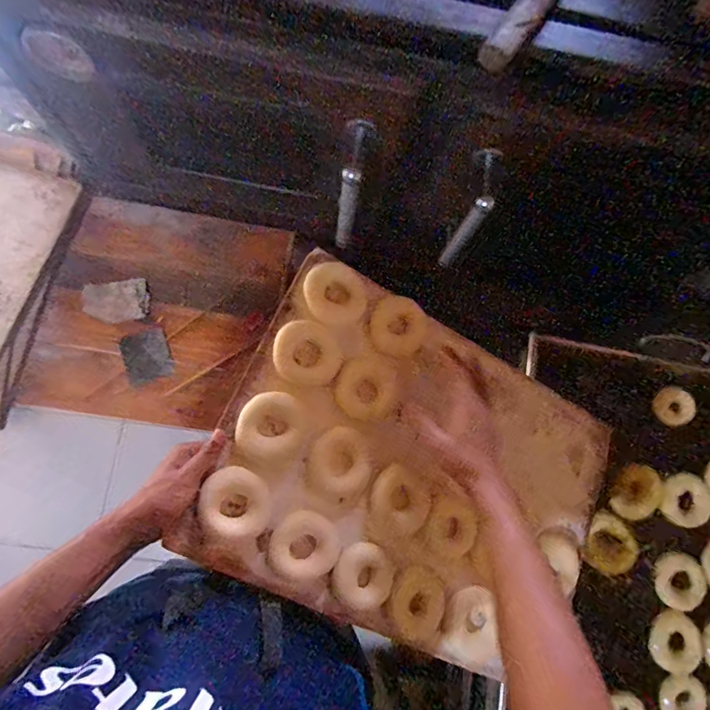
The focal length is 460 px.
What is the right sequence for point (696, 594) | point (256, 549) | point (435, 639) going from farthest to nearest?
point (696, 594)
point (435, 639)
point (256, 549)

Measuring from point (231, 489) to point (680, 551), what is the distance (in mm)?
784

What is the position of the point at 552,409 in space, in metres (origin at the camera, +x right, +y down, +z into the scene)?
(0.317, 0.088, 0.739)

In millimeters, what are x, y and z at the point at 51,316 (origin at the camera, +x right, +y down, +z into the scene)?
(-595, -75, 901)

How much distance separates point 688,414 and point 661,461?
97 millimetres

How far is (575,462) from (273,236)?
0.709 metres

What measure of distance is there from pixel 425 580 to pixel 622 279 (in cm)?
54.7

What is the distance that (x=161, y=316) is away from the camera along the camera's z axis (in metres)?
0.973

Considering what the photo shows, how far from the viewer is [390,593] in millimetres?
592

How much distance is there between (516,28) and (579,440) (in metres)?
0.582

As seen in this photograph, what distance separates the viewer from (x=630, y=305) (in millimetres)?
728

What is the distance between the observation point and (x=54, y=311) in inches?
35.49

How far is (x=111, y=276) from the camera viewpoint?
3.046ft

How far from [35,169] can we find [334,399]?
0.825 meters

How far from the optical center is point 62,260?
89.8 cm

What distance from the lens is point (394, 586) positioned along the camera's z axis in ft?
1.951

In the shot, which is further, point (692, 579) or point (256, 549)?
point (692, 579)

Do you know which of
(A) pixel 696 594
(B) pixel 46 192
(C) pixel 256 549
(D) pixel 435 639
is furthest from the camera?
(B) pixel 46 192

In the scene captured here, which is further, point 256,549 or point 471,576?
point 471,576

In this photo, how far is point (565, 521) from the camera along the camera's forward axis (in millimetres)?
713

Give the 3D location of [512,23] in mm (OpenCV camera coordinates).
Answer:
(161, -337, 468)

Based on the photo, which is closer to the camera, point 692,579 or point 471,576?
point 471,576

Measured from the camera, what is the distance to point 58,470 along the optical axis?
5.965ft
